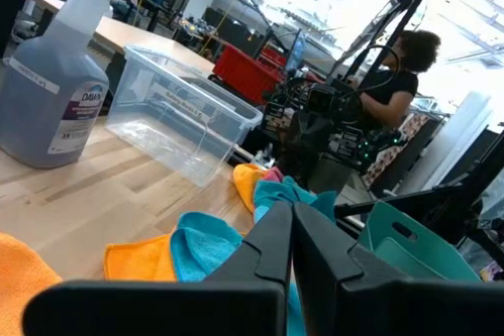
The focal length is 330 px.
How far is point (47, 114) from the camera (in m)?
0.364
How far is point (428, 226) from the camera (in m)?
0.756
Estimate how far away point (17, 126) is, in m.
0.369
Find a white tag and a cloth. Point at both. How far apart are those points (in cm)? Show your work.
White tag: at (37, 79), depth ≈ 35.3 cm
Cloth: at (136, 260), depth ≈ 34.1 cm
Offset in the image plane ≈ 22.5 cm
Depth offset = 35.3 - 34.1 = 1.2 cm
Total distance = √(offset in the image plane² + depth offset²) = √(22.5² + 1.2²) = 22.5 cm
